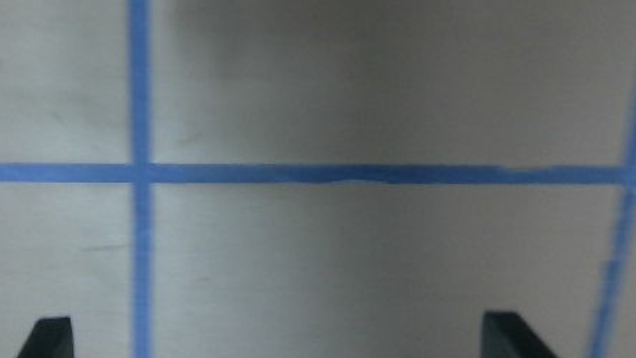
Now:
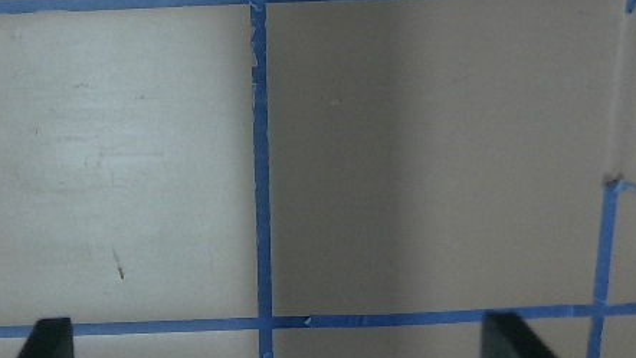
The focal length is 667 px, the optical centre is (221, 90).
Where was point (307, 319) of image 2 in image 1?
out of view
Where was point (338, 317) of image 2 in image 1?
out of view
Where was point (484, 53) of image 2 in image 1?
out of view
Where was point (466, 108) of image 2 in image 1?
out of view
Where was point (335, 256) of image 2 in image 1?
out of view
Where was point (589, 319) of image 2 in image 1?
out of view
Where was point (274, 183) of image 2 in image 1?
out of view
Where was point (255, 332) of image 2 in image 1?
out of view
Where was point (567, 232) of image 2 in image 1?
out of view
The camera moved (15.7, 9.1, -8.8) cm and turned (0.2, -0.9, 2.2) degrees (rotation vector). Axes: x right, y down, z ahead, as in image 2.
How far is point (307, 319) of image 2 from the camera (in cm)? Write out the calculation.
In image 1: out of view, so can't triangulate
Depth: about 48.7 cm
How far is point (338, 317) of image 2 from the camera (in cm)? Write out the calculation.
In image 1: out of view, so can't triangulate
Depth: about 48.6 cm
